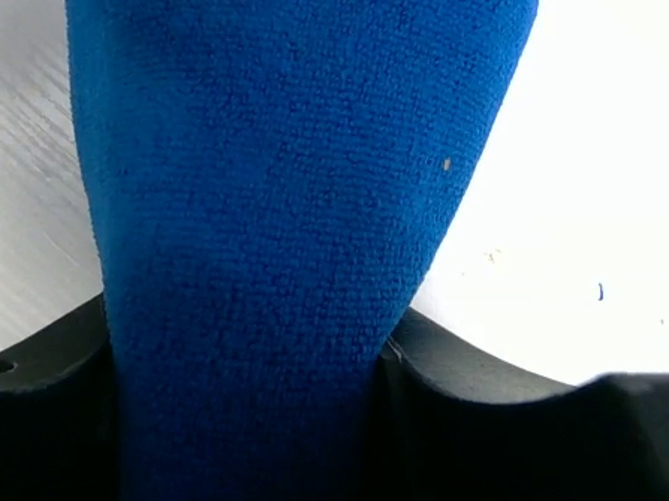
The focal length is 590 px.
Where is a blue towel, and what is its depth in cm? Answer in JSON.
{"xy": [301, 2], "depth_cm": 8.1}
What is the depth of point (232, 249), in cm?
7.9
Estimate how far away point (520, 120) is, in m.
0.15
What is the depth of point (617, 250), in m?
0.15
